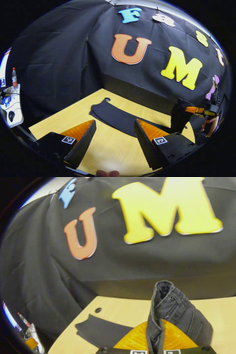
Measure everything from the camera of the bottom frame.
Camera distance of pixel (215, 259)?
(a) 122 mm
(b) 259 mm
b
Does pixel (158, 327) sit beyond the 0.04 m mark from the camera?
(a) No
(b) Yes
b
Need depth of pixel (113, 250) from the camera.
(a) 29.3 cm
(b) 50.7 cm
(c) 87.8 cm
b
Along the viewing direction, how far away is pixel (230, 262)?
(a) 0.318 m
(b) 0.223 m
b
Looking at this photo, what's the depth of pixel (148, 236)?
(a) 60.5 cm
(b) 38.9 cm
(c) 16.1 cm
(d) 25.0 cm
b
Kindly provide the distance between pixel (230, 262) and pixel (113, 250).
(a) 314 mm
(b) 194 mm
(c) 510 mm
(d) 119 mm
c
